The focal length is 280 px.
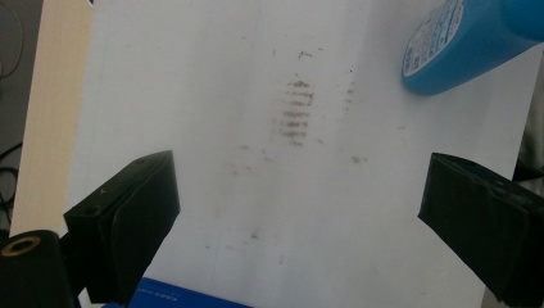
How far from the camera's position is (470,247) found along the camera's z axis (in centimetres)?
6.9

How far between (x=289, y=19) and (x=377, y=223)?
9.77 inches

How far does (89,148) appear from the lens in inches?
13.54

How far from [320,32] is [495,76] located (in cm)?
19.1

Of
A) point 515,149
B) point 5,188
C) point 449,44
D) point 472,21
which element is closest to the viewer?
point 472,21

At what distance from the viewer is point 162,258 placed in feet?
1.102

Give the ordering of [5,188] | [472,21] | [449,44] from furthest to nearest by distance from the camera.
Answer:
[5,188] > [449,44] > [472,21]

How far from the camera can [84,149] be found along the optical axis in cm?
34.5

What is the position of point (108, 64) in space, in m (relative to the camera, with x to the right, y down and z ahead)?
(-0.200, -0.109, 0.338)

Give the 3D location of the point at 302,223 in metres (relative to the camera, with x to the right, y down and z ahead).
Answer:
(0.034, 0.079, 0.316)

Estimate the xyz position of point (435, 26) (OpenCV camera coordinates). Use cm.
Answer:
(13.0, -10.2, 22.0)

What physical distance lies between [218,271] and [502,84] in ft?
1.228

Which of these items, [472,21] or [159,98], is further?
[159,98]

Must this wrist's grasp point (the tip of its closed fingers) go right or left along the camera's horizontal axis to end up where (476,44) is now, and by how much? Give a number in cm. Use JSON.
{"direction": "right", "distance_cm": 11.8}

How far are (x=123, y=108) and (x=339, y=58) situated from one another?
0.857ft

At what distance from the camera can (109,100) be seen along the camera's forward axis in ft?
1.111

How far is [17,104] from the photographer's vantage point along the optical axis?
124.0 centimetres

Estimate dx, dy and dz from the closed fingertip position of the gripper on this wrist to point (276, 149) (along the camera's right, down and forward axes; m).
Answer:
(-0.005, -0.013, 0.204)

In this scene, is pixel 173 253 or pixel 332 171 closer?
pixel 332 171

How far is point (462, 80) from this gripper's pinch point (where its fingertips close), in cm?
19.5

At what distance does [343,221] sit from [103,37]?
360mm

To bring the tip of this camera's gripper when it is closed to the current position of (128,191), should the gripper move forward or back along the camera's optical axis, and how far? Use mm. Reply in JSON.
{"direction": "back", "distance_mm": 42}

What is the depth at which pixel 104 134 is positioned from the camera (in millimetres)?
341

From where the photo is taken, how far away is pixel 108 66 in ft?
1.108

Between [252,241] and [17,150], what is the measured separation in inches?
57.34

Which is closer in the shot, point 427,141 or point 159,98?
point 427,141

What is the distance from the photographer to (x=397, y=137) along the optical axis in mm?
303
